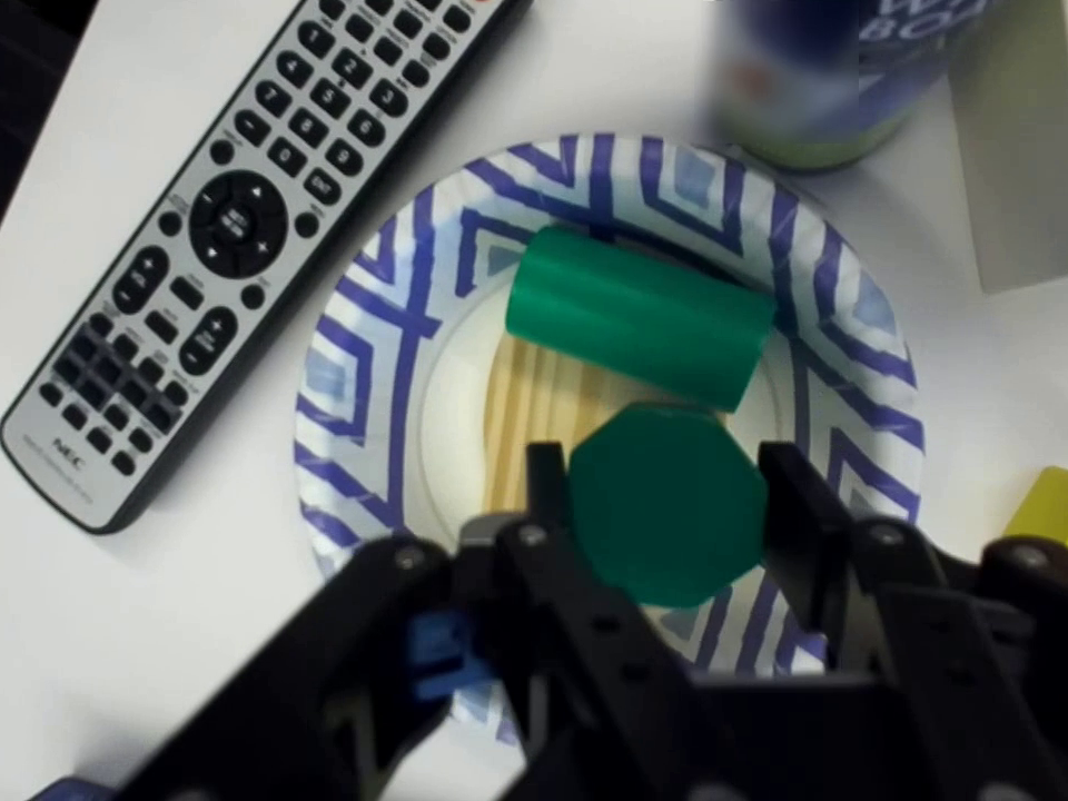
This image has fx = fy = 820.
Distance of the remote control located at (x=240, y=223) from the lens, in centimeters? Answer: 22.7 centimeters
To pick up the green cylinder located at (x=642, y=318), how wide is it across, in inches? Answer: 1.2 inches
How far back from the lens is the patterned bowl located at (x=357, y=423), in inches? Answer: 8.5 inches
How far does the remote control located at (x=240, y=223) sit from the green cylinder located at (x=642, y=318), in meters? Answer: 0.115 meters
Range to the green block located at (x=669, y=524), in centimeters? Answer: 16.1 centimeters
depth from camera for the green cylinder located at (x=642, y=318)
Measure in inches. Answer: 7.8 inches
